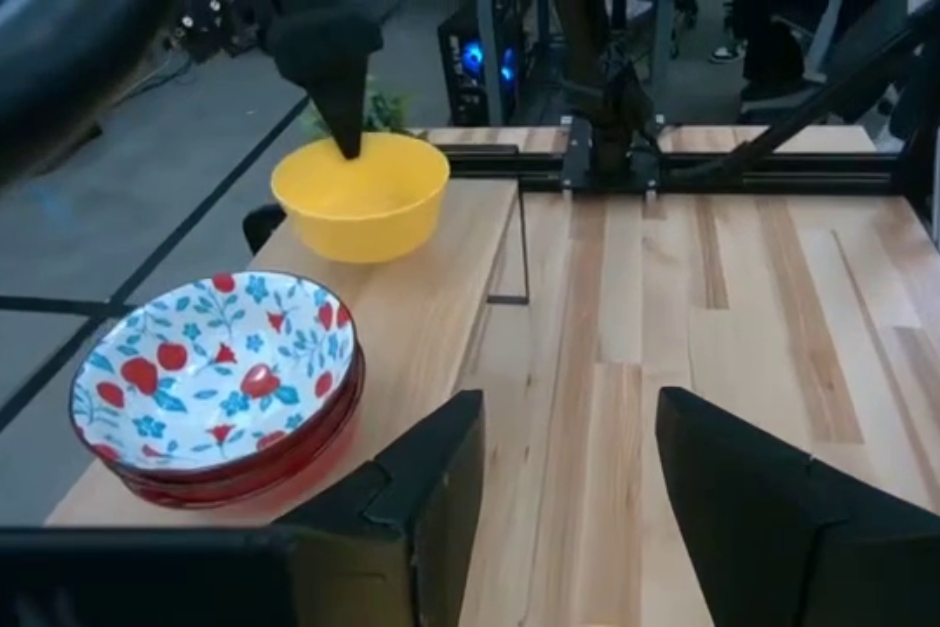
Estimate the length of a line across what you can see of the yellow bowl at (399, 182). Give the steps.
True size ≈ 11.2 cm
Edge pixels: (275, 197), (441, 197)
Size in pixels = 441 - 275 = 166 px
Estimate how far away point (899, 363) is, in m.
0.508
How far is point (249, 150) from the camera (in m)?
2.960
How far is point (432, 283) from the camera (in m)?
0.411
